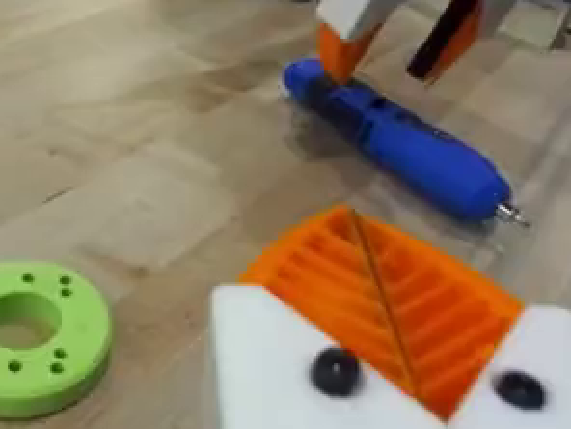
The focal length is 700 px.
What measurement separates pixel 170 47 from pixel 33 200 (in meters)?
0.266

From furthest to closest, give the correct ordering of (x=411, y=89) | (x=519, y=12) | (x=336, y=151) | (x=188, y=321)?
(x=519, y=12)
(x=411, y=89)
(x=336, y=151)
(x=188, y=321)

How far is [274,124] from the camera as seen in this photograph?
571 millimetres

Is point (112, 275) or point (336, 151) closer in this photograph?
point (112, 275)

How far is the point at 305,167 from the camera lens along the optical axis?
53.1 centimetres

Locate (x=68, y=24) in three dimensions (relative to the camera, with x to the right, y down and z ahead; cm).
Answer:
(-20.4, -17.9, 63.7)

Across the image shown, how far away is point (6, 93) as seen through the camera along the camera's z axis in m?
0.521

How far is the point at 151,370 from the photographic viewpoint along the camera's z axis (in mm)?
349

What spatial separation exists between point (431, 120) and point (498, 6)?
12.4 centimetres

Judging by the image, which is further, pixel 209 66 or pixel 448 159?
pixel 209 66

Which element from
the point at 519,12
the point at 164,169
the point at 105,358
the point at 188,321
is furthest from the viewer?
the point at 519,12

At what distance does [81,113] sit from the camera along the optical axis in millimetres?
521

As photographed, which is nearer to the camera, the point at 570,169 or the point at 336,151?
the point at 336,151

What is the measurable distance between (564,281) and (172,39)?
1.282 ft

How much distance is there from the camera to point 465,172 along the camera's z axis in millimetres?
496

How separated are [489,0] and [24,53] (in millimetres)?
370

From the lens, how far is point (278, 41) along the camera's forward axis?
0.702 metres

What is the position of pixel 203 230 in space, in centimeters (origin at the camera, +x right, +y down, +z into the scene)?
(-5.3, 1.0, 44.4)

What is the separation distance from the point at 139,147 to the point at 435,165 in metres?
0.208

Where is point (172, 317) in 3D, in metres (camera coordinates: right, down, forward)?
(-0.062, 0.056, 0.380)

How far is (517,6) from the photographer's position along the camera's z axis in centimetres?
82.5

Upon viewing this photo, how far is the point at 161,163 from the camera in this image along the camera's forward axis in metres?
0.494

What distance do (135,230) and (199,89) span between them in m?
0.201
